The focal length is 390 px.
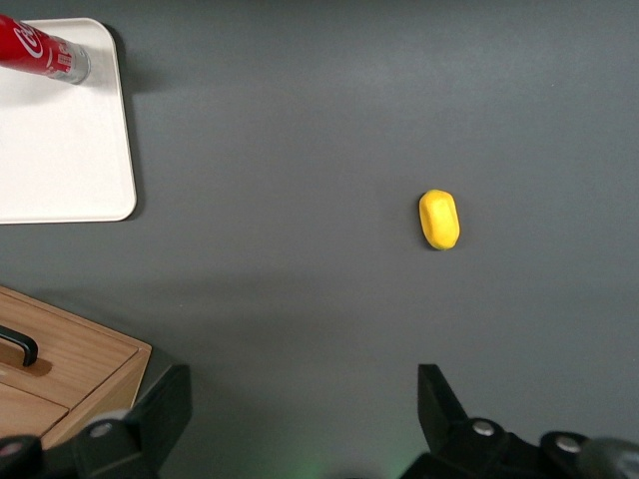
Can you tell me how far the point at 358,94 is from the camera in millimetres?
515

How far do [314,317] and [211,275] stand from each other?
0.166m

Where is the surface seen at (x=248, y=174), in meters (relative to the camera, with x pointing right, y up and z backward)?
(-0.107, 0.093, -0.541)

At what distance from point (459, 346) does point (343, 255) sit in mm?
228

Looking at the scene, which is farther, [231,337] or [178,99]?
[231,337]

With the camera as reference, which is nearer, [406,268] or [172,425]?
[172,425]

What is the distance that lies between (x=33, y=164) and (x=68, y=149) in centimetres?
5.8

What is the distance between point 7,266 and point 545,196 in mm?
801

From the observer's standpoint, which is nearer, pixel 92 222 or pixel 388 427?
pixel 92 222

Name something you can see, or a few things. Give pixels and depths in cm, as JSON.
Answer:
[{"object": "coke bottle", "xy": [39, 52], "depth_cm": 42.2}]

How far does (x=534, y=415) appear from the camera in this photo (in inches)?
23.83

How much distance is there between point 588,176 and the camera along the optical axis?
528 millimetres

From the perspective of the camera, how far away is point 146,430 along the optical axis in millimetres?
107

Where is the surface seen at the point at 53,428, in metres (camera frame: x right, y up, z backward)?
(-0.298, -0.208, -0.419)

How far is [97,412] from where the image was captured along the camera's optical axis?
18.82 inches

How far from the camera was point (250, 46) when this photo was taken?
507 millimetres

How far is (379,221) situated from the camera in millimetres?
549

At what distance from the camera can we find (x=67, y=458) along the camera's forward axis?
94 millimetres
